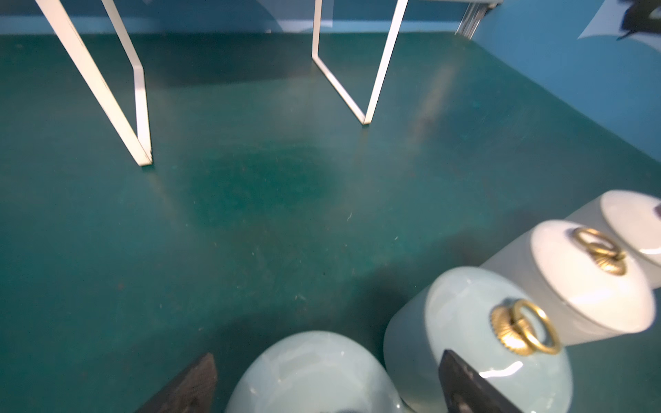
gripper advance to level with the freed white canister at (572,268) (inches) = 1.9
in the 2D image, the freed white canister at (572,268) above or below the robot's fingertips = above
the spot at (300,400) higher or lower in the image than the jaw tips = lower
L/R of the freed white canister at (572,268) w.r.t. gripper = right
